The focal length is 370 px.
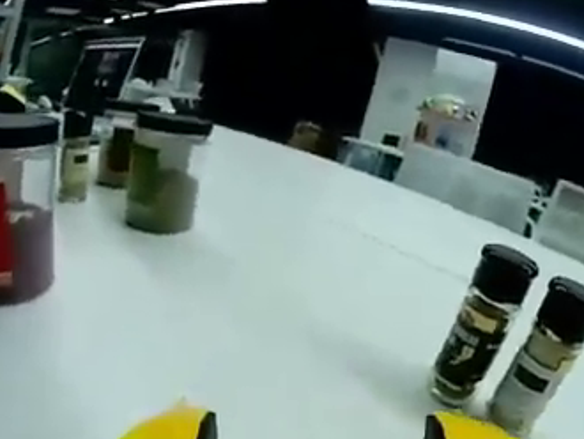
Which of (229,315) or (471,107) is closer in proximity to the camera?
(229,315)

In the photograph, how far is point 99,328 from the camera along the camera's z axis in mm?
216

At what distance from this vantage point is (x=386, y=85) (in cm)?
529.9

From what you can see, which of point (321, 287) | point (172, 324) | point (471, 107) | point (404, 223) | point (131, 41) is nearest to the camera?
point (172, 324)

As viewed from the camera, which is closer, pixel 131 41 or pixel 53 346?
pixel 53 346

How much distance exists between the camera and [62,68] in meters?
4.570

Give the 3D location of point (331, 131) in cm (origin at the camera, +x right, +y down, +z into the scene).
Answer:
(60.0, -135.3, 564.4)

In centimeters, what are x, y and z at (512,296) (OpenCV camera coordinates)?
(12.9, 4.4, 18.9)

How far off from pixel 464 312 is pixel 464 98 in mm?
4079

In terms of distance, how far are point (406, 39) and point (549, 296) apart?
5.791 m

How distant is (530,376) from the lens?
170 mm

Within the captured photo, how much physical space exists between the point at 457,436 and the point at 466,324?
0.451 ft

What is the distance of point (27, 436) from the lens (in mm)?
122

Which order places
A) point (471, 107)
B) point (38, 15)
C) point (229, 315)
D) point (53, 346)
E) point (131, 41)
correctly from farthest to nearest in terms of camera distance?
point (38, 15) > point (471, 107) > point (131, 41) > point (229, 315) > point (53, 346)

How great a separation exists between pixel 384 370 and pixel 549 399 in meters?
0.118

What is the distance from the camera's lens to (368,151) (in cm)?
418.6

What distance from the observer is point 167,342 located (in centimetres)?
22.5

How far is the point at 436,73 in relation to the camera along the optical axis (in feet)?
12.453

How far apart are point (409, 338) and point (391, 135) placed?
5.373 meters

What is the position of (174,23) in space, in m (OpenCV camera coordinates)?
(-1.944, -3.181, 5.291)

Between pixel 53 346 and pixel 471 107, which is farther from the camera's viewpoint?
pixel 471 107

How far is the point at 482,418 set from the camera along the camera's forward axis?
20.4cm

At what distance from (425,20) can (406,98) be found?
1229 mm
